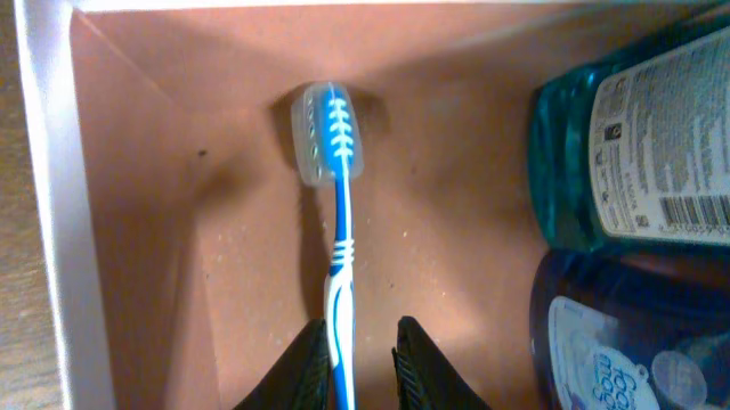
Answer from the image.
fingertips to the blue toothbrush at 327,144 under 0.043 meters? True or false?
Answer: false
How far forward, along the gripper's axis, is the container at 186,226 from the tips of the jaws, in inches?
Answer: 2.0
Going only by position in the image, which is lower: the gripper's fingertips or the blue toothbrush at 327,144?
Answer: the gripper's fingertips
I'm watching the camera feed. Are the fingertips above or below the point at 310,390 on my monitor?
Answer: above
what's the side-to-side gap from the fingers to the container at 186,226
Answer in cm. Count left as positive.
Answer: +6.7
